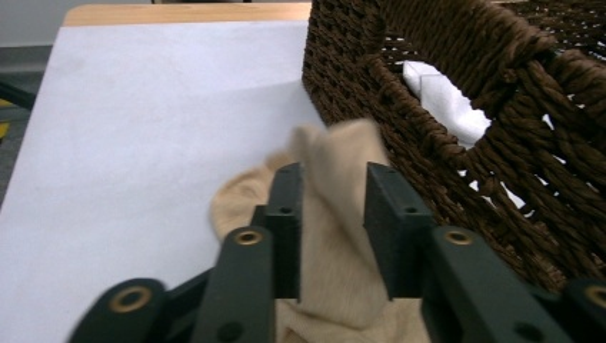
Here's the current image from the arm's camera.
- range to pixel (297, 119) (centimetres): 24.3
- pixel (299, 110) distance from viewpoint (centimetres): 24.9
- distance camera to pixel (510, 240) (centimetres): 11.5
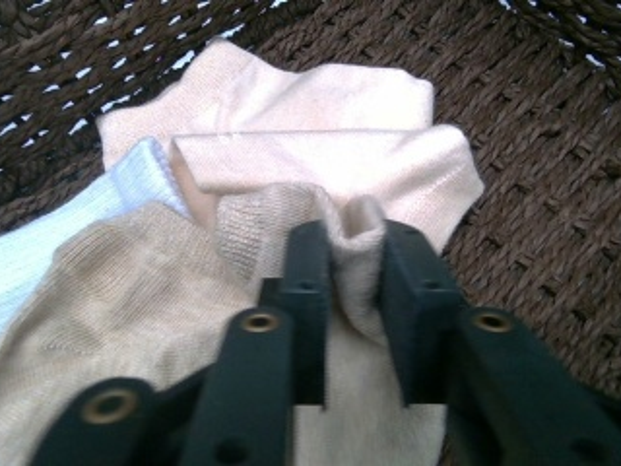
- range to the pale peach sock located at (325, 154) (centimetres): 12.8
- pixel (204, 138) distance from viewpoint (centimetres): 13.1
- distance camera to pixel (402, 272) (centimetres): 8.1
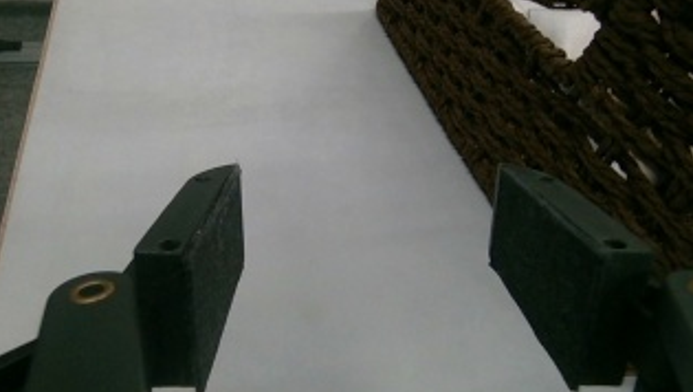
- range to the woven wall located at (621, 73) (centimetres): 16.1
- pixel (467, 377) distance from viewpoint (centimetres): 17.4
- distance camera to pixel (621, 194) (centimetres): 17.0
